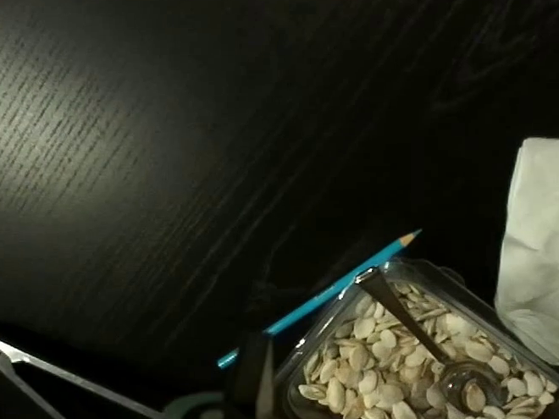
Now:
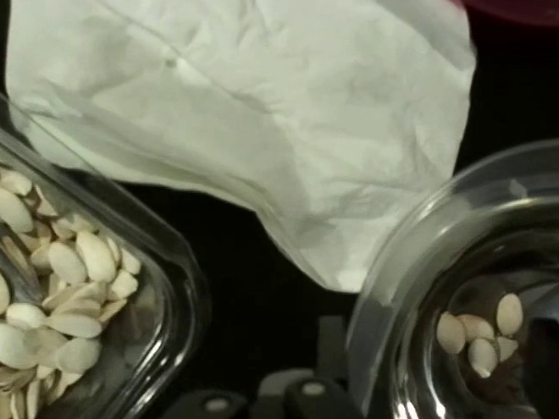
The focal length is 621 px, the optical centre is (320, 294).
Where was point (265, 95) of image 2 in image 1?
out of view
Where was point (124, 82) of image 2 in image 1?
[554, 294]
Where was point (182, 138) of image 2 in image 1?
out of view
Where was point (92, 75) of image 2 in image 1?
[538, 293]
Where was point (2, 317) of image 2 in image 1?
[481, 413]
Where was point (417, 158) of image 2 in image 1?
out of view
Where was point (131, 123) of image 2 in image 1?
[556, 315]
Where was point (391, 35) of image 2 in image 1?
out of view
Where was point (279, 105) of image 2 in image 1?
out of view
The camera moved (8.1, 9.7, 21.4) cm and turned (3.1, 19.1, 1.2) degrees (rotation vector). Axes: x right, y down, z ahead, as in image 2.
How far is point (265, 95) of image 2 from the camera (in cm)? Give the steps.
In image 1: out of view, so can't triangulate
Estimated depth ≈ 23.1 cm
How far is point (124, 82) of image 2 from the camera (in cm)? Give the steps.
In image 1: (554, 294)
Lens distortion: small
Without the rotation = (554, 294) rotated by (-3.1, -19.1, -1.2) degrees = (337, 324)
Shift in y = 324 - 82 = 242 px
Pixels from centre = 324 - 294 = 30 px
Depth = (focal length × move down - pixels from centre × move ahead) / shift = (621 × 9.7 - 30 × 21.4) / 242 = (6023.7 - 642) / 242 = 5381.7 / 242 = 22.2 cm
